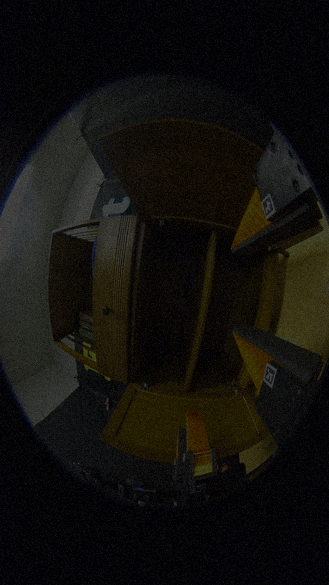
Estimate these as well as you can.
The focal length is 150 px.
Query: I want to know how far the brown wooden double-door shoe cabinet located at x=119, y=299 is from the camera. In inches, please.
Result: 15.4
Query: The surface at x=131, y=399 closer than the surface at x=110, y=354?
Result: yes
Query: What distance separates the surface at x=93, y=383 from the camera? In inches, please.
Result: 35.6
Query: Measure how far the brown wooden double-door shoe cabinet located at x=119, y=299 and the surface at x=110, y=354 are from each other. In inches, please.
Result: 7.9
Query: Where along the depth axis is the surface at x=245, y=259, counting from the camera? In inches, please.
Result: 23.2
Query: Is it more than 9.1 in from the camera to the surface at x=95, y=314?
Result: yes
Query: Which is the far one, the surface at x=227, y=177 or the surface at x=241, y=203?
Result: surface at x=241, y=203
